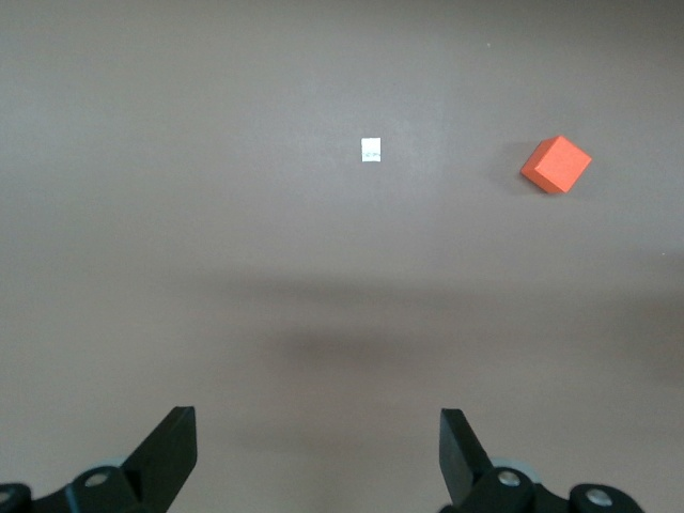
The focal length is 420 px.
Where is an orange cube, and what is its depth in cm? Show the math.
Position in the image: (557, 162)
Edge pixels: (535, 149), (576, 180)
Span in pixels = sqrt((576 - 535)^2 + (180 - 149)^2) = 51 px
Physical span ≈ 6.2 cm
Distance = focal length * physical span / span in pixels = 420 * 6.2 / 51 = 51.1 cm
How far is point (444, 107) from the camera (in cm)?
52.4
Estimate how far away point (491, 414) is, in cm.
58.8
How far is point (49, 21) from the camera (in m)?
0.524
